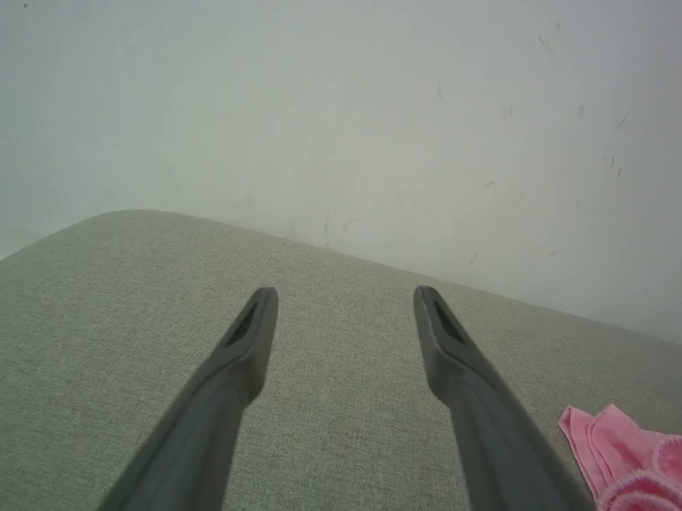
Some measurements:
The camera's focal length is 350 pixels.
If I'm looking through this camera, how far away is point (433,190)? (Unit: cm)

Point (433,190) sits about 55.0 centimeters away.

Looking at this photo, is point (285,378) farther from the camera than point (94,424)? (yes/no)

Yes

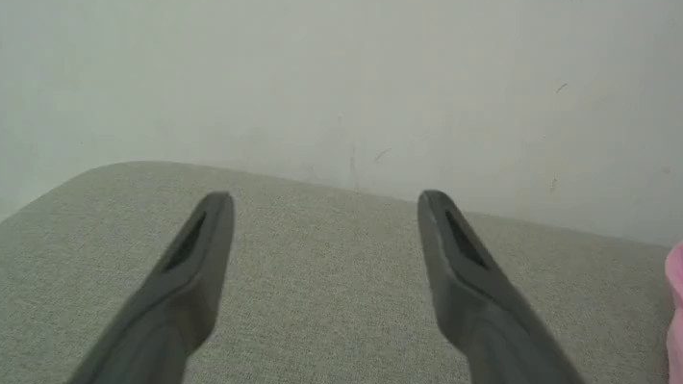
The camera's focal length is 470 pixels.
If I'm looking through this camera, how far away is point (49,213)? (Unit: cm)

Point (49,213) sits about 43.4 centimeters away.

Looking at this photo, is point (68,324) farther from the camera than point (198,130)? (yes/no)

No

